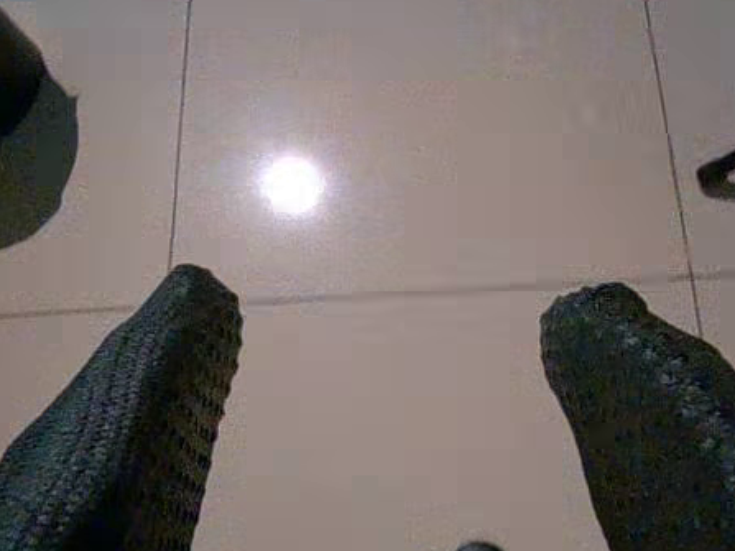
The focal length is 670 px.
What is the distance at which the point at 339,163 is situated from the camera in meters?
0.805

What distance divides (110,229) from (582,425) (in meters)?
0.830

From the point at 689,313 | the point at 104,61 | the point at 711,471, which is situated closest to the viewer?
the point at 711,471

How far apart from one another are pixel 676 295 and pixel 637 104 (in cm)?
22.7

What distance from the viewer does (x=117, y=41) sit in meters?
0.904

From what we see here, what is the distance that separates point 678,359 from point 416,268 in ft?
2.229

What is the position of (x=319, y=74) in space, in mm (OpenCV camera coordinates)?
(-60, -253, 834)

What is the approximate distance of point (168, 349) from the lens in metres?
0.075

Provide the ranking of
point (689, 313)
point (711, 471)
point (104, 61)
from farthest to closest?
point (104, 61)
point (689, 313)
point (711, 471)

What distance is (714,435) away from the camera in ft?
0.209

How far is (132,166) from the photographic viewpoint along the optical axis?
85.1cm

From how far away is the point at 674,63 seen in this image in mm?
767

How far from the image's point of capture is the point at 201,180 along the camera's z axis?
826mm

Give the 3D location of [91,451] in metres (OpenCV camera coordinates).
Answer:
(-0.026, 0.016, 0.062)

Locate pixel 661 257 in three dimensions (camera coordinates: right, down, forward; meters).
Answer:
(0.308, -0.019, 0.704)

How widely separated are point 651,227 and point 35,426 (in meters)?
0.733

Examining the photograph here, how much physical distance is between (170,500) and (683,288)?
27.91 inches

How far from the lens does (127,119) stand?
0.870 metres

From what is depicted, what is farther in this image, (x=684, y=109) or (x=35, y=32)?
(x=35, y=32)

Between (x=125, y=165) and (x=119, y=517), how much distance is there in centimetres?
86.0

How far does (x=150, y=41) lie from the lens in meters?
0.889

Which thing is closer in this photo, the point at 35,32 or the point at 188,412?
the point at 188,412

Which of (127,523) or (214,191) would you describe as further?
(214,191)
